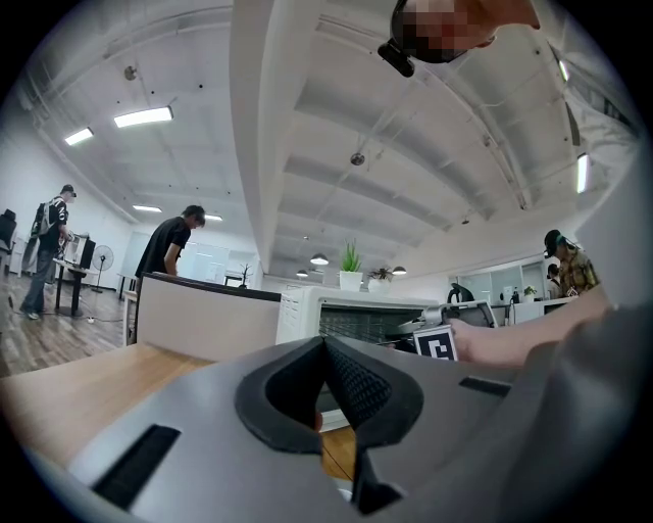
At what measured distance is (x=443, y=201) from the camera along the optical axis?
3.289 metres

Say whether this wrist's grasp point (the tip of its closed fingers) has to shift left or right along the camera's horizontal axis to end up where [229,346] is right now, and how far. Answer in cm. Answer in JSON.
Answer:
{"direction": "left", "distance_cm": 31.2}

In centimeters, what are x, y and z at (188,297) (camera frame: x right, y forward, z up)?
(-44.9, 41.5, -11.9)

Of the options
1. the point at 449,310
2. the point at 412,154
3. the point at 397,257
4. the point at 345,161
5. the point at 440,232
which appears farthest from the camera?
the point at 397,257

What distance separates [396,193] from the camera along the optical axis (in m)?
3.398

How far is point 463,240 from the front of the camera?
13.078 ft

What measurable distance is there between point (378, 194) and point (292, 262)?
4143 mm

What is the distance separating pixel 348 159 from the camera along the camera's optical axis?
2684 millimetres

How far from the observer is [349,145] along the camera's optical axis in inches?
93.14

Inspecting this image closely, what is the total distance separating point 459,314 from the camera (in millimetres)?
182

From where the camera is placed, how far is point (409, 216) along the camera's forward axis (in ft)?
13.330

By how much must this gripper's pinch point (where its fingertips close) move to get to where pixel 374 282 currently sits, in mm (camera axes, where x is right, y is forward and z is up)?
(129, 276, 1)

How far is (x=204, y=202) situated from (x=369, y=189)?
4.833 m

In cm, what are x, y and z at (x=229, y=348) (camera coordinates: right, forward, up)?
(-30.4, 42.1, -28.4)

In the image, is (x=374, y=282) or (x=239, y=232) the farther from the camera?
(x=239, y=232)

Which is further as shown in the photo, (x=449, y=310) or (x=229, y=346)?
(x=229, y=346)

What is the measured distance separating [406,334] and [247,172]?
1736 millimetres

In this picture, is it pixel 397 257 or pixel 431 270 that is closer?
pixel 431 270

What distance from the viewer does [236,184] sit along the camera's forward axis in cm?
345.4

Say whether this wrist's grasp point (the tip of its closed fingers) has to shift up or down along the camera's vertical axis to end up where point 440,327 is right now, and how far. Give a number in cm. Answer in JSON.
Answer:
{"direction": "down", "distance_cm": 2.0}

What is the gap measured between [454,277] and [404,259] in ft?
6.544

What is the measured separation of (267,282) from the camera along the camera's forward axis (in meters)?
5.880

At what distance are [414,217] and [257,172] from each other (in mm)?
4209

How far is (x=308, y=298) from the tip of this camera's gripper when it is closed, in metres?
0.134

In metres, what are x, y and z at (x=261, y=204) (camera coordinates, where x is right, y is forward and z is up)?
(-0.814, 1.932, 0.776)

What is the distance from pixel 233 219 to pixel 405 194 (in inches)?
203.12

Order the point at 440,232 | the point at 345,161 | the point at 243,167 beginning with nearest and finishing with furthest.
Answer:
the point at 243,167 → the point at 345,161 → the point at 440,232
